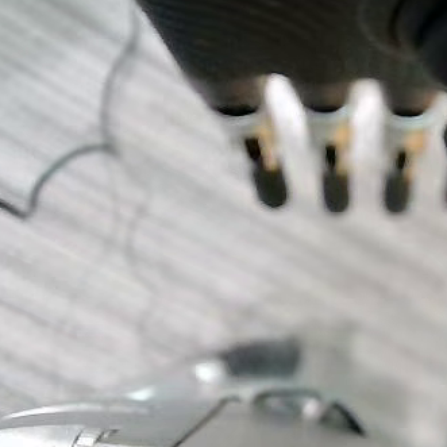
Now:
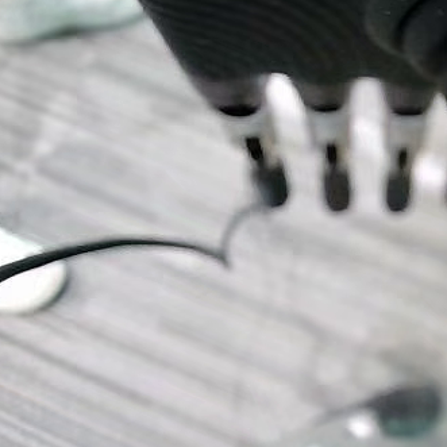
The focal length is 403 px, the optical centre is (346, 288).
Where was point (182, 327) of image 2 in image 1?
[10, 258]
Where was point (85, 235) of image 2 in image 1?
out of view
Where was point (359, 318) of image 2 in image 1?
[227, 270]
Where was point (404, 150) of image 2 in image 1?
on the gripper
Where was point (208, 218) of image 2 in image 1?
[56, 135]
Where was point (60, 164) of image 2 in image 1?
out of view
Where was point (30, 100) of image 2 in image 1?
out of view
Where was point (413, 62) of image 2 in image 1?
on the gripper
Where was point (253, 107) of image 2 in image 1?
on the gripper
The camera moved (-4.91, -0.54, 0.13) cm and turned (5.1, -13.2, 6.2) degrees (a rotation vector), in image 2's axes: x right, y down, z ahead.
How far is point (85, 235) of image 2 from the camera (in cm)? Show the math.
Match in image 1: out of view, so can't triangulate
Estimated depth ≈ 55.5 cm
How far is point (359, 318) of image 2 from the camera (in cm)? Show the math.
Match in image 1: (227, 270)
Lens distortion: small
Without the rotation = (227, 270) rotated by (-5.1, 13.2, -6.2) degrees = (324, 314)
Disparity in x = 324 − 359 = -35 px
Pixels from centre = 324 − 346 = -22 px
Depth = (focal length × move right − pixels from centre × move ahead) / disparity = (403 × (-4.91) − (-22) × 0.13) / (-35) = (-1978.73 − (-2.86)) / (-35) = -1975.87 / (-35) = 56.5 cm
